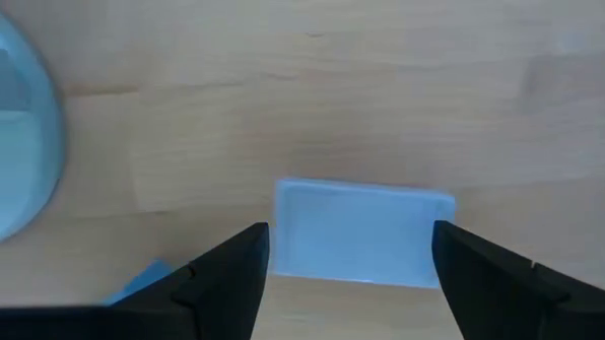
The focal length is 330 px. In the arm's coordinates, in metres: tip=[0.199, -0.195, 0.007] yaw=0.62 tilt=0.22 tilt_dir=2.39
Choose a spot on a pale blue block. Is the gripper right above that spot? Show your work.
Pale blue block: at (355, 227)
Where the gripper would land: (353, 225)
Offset right in the image ≈ 0.001 m
Offset up in the image ≈ -0.001 m
Image right, in the arm's axes = (cos(yaw), sin(yaw)) = (cos(0.62), sin(0.62)) = (0.814, 0.581)
Image up, in the arm's axes = (-sin(yaw), cos(yaw)) = (-0.581, 0.814)
Move = offset right × image right + offset up × image up = 0.001 × (0.814, 0.581) + (-0.001) × (-0.581, 0.814) = (0.001, 0.000) m
Target = tip + move = (0.199, -0.195) + (0.001, 0.000) = (0.200, -0.195) m
Length of the move = √(0.001² + 0.000²) = 0.001 m
Lined up (within 0.02 m)? 0.001 < 0.02, so yes
